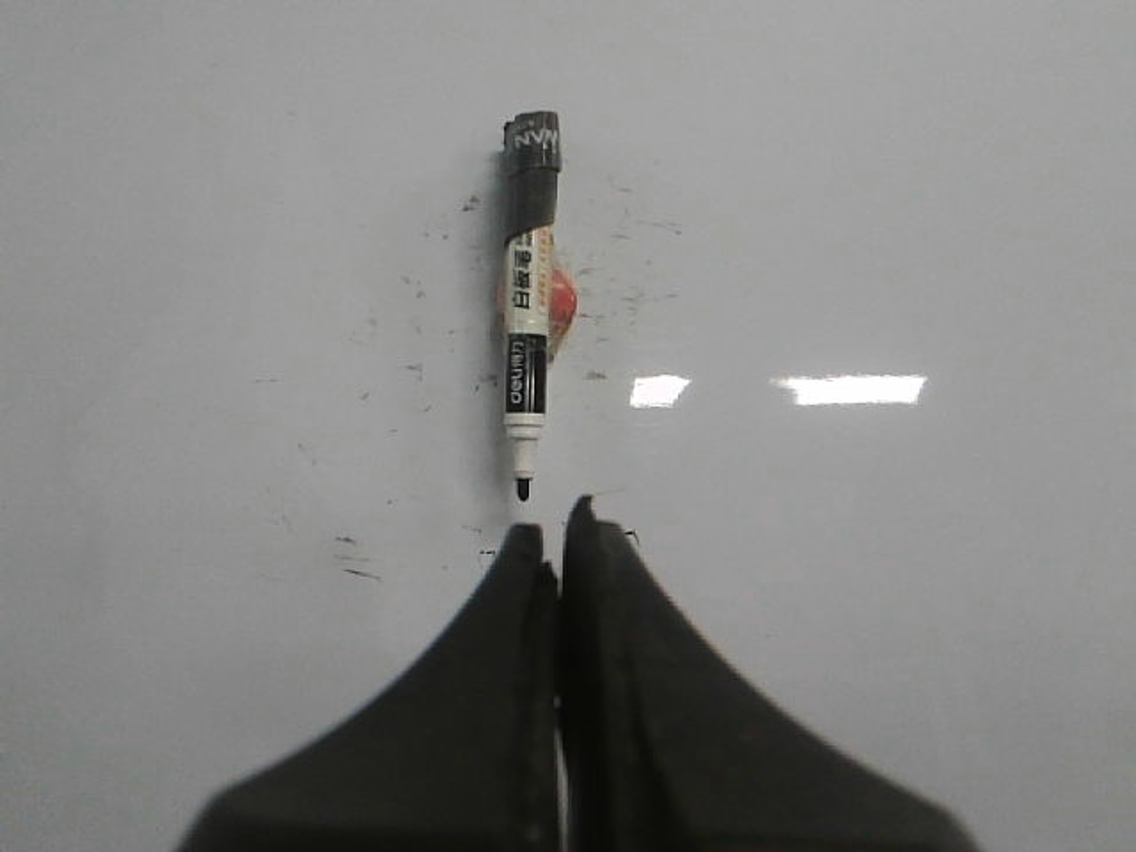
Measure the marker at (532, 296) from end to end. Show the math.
Real size ≈ 12.8 cm
Opposite edges: (532, 112), (532, 474)
Size in pixels = 474 - 112 = 362 px
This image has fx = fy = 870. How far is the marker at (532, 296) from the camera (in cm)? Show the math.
Distance from the camera = focal length × real size / size in pixels = 870 × 12.8 / 362 = 30.8 cm
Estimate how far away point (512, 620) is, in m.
0.095
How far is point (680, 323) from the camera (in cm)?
33.5
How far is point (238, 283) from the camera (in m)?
0.334
